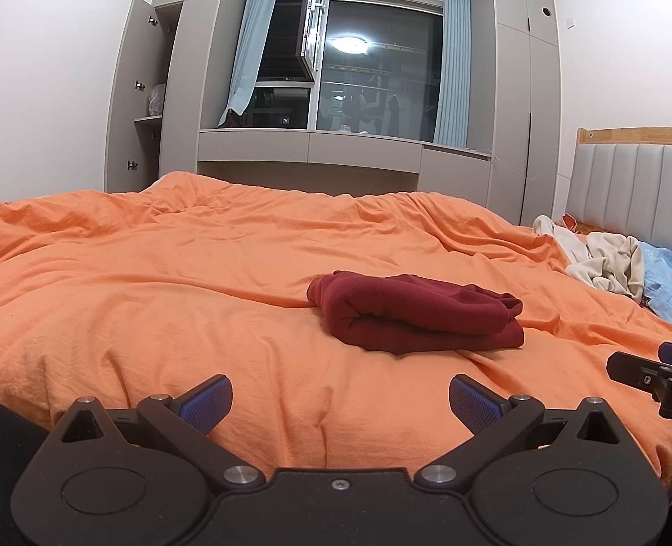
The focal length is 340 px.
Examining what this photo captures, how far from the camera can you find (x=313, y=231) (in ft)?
3.18

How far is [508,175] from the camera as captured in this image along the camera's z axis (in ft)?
6.40

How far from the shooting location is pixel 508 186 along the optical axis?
6.470 feet

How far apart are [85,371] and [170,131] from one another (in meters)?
2.16

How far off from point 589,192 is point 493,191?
28.89 inches

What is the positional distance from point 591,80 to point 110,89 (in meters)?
3.03

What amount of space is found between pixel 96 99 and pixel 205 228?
1.45 m

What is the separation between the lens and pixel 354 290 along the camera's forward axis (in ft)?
0.94

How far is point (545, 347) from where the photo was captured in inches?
13.15

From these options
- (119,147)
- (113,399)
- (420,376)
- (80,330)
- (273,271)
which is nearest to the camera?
(113,399)

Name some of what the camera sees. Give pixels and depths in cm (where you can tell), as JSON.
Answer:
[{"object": "rumpled orange duvet", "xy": [202, 292]}, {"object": "grey padded headboard", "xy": [638, 189]}, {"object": "folded dark red knit garment", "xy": [416, 317], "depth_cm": 28.7}]

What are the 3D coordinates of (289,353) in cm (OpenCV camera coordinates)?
(-3.4, 5.8, 24.0)

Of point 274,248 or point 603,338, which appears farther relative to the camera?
point 274,248

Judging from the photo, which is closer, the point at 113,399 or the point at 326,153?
the point at 113,399

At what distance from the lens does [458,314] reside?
28.4 centimetres

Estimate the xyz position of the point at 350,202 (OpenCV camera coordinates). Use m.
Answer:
(0.050, -0.241, 1.131)

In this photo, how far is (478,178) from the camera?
1964 millimetres

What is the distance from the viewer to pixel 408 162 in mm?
1944
